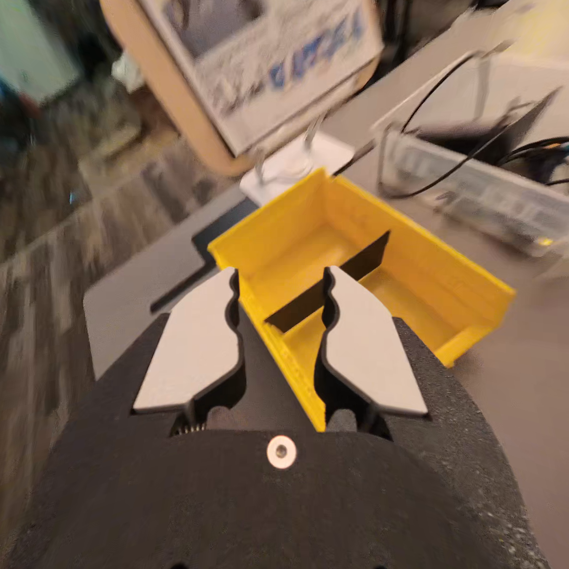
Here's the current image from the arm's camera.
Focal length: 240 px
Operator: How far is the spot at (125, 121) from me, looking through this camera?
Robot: around 122.8 inches
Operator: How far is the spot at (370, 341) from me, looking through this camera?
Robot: around 3.2 inches
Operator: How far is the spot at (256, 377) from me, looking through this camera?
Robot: around 13.4 inches
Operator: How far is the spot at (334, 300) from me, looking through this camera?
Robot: around 3.9 inches
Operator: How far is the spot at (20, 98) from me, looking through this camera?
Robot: around 151.1 inches
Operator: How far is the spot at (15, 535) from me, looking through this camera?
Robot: around 41.6 inches
